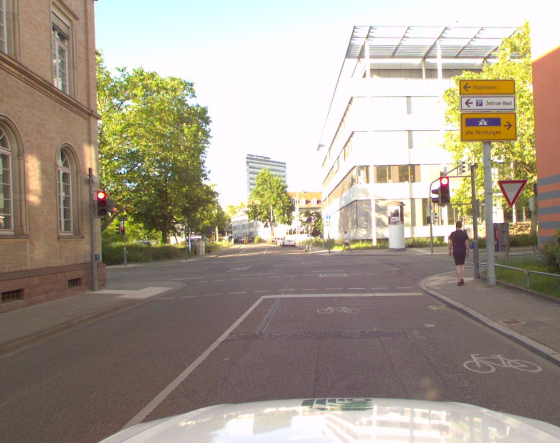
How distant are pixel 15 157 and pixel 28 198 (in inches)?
41.0

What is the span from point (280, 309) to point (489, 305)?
14.4 feet

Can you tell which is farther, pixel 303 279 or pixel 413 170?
pixel 413 170

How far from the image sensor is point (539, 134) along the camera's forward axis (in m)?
15.9

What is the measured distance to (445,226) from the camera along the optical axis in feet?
151

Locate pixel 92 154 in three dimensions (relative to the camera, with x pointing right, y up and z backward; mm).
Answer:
(-6207, 2209, -15595)

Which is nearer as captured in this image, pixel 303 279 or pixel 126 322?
pixel 126 322

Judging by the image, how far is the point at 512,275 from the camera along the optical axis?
10.9 meters

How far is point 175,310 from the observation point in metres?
10.4

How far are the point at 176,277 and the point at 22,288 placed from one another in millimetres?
8262

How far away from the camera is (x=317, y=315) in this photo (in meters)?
8.40

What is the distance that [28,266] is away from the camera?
11710mm

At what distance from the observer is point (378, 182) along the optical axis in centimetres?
5114

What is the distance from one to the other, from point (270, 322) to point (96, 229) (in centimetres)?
991

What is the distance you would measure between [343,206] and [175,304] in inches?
1850

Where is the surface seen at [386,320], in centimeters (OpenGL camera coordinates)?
(200, -180, -766)

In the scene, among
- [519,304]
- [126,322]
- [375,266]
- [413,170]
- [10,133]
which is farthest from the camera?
[413,170]

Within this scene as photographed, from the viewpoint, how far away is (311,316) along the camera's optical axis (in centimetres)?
826

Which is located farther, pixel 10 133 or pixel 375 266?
pixel 375 266

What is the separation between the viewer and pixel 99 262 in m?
15.7

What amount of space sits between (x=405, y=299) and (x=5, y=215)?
996 centimetres

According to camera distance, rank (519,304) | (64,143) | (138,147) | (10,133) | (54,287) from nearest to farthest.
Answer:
(519,304)
(10,133)
(54,287)
(64,143)
(138,147)

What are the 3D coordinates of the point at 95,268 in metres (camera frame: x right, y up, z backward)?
(-5.87, -1.54, -14.77)
